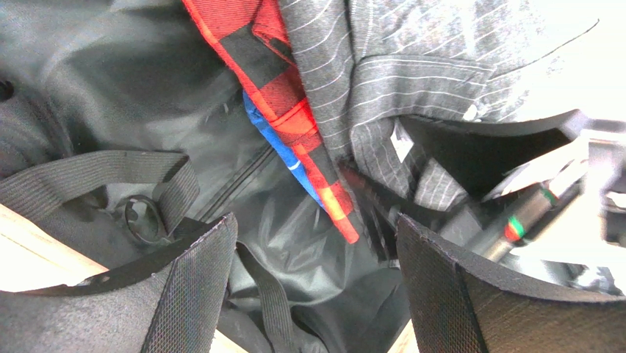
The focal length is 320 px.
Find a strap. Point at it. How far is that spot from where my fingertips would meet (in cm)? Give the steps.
Where the fingertips would meet: pixel (315, 218), depth ≈ 14.9 cm
Strap: pixel (275, 304), depth ≈ 27.1 cm
Ahead = object depth - fingertip depth = 27.1 - 14.9 = 12.2 cm
Right of the fingertips ≈ -3.6 cm
Down from the fingertips ≈ 8.9 cm
Straight-line distance = √(ahead² + right² + down²) = √(12.2² + (-3.6)² + 8.9²) = 15.5 cm
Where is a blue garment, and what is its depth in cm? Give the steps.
Position in the image: (286, 154)
Edges: (243, 100), (318, 195)
Span in the image = √((318 - 243)² + (195 - 100)²) = 121 px
Actual span ≈ 10.0 cm
Distance = focal length · actual span / span in the image = 320 · 10.0 / 121 = 26.4 cm
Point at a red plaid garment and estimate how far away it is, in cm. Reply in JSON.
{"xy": [235, 22], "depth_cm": 20.0}
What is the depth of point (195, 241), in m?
0.105
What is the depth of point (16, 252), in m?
0.129
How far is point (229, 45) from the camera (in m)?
0.205
